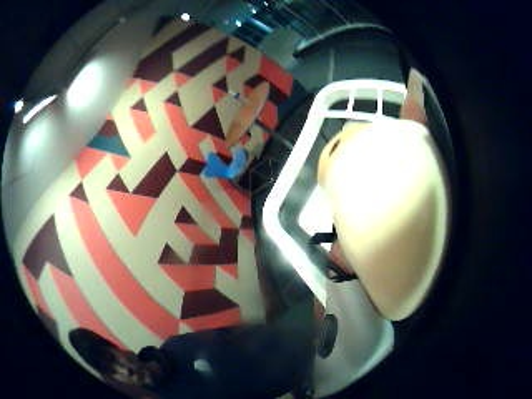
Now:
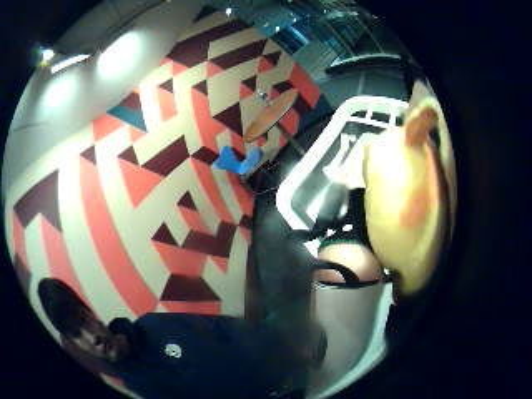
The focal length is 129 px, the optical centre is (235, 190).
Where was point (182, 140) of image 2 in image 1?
[166, 157]
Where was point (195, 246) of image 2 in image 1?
[202, 260]
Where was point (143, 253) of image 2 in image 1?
[154, 278]
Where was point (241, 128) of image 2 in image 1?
[222, 131]
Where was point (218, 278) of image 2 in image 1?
[231, 285]
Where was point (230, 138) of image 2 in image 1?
[213, 144]
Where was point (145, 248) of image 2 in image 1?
[154, 273]
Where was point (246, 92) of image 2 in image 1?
[219, 94]
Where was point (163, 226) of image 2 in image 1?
[167, 247]
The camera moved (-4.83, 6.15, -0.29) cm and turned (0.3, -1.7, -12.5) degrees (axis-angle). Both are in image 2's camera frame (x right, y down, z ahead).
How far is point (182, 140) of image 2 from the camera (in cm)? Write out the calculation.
Same point in image 1: (166, 157)
Lens distortion: too large to triangulate
Depth ≈ 184.7 cm
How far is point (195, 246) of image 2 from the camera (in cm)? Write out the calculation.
Same point in image 1: (202, 260)
Lens distortion: too large to triangulate
Depth ≈ 121.5 cm
